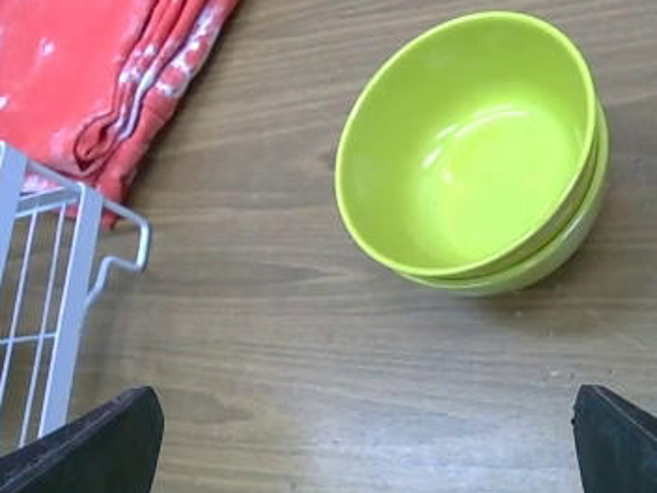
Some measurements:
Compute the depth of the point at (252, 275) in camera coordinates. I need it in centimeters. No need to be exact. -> 42 centimeters
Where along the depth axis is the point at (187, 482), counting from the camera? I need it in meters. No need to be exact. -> 0.39 meters
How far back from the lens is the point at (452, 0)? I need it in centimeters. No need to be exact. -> 42 centimeters
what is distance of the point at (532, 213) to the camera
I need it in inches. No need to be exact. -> 12 inches
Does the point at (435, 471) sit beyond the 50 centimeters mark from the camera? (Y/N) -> N
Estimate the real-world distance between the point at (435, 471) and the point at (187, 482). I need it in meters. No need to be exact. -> 0.15 meters
